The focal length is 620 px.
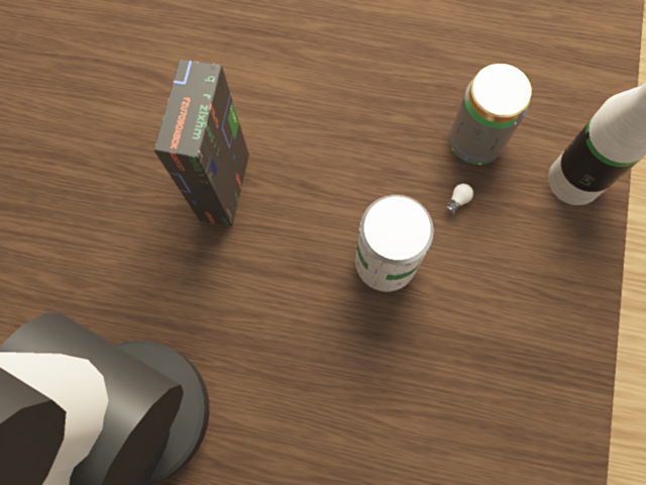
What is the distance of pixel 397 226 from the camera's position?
551 mm

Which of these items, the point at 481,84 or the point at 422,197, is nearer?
the point at 481,84

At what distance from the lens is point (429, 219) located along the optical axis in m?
0.554

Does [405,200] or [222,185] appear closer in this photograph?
[405,200]

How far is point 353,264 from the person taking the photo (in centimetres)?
66.7

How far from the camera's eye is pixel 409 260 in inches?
21.40

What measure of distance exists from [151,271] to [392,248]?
0.909ft

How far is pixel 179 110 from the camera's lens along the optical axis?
0.516m

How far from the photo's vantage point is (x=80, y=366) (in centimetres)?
42.2

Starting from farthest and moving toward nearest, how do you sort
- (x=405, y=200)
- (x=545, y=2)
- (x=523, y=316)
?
1. (x=545, y=2)
2. (x=523, y=316)
3. (x=405, y=200)

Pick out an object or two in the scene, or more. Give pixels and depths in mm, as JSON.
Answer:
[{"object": "jar", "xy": [490, 113], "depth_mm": 591}, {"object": "box", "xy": [203, 141], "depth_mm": 512}, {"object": "can", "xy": [393, 241], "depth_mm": 547}, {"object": "bulb", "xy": [459, 197], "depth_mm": 668}]

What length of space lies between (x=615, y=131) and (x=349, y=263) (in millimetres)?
287

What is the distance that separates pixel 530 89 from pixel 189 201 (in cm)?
35.3

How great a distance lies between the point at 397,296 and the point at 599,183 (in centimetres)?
23.4

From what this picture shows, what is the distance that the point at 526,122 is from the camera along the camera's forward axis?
0.712 meters

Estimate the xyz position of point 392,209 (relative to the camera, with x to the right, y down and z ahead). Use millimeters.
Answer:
(62, -30, 555)

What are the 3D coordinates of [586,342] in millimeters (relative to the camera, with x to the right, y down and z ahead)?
(274, 103, 640)

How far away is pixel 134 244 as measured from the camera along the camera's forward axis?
26.65 inches
